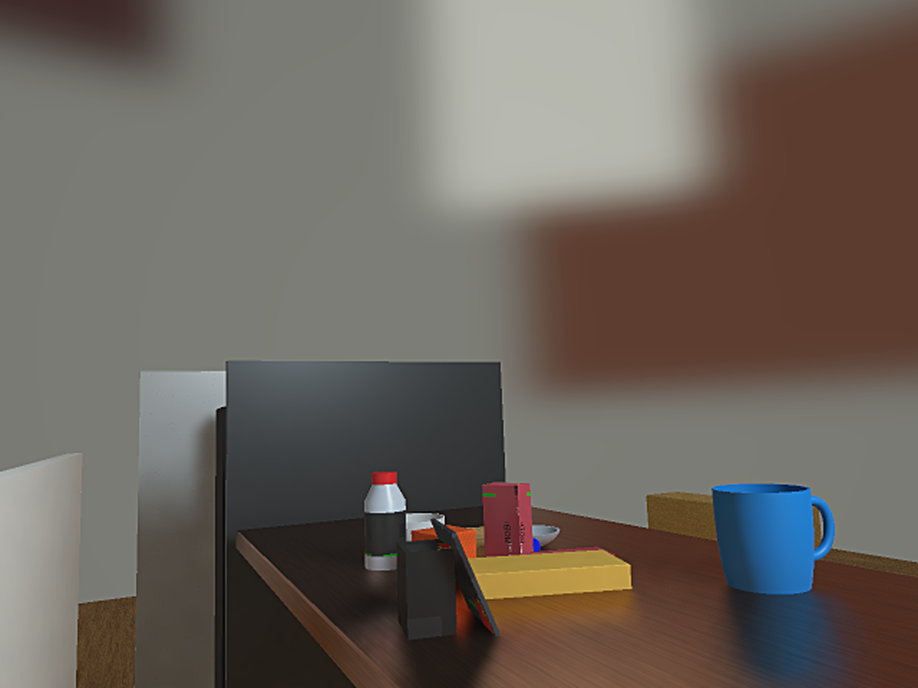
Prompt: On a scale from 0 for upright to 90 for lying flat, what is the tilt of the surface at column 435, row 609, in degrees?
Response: ~0°.

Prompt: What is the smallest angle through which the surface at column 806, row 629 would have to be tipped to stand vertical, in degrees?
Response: ~90°.

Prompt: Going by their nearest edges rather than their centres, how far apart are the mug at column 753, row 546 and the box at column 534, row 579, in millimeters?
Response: ~89 millimetres.

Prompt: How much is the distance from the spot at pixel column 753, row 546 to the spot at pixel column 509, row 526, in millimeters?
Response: ~272 millimetres.

